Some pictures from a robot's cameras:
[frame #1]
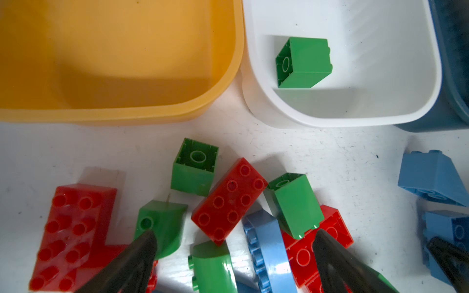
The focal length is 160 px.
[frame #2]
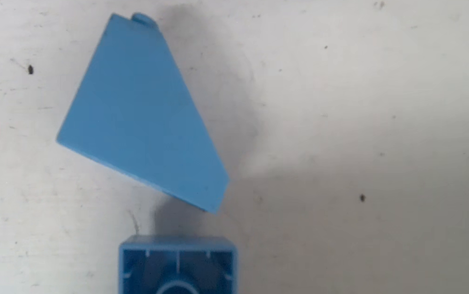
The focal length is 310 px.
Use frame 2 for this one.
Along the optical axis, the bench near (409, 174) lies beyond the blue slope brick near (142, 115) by 0.04 metres.
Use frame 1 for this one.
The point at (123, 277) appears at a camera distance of 0.07 metres.
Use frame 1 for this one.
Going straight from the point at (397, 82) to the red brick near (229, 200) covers 0.19 metres.
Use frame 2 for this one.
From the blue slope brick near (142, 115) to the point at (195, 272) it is 0.04 metres.
